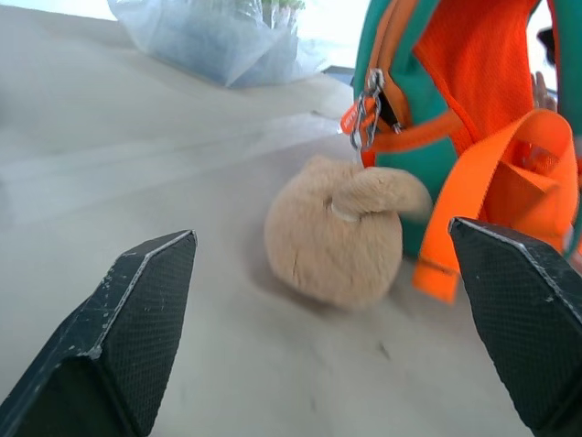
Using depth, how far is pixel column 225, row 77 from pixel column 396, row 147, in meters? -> 0.301
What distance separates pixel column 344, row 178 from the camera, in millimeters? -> 188
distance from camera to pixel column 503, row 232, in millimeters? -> 82
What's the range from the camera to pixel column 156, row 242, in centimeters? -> 8.6
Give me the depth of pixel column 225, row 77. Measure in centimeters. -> 44.7
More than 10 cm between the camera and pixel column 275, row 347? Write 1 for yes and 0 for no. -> 1
